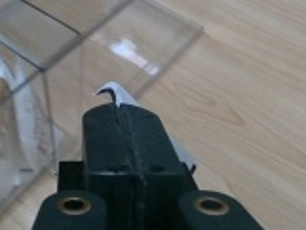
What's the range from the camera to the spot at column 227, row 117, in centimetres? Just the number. 31.9
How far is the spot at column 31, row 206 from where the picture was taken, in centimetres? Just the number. 25.8
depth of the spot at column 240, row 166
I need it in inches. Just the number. 11.7
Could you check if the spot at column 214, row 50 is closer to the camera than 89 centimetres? Yep
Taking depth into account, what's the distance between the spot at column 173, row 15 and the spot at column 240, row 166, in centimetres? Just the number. 11.3
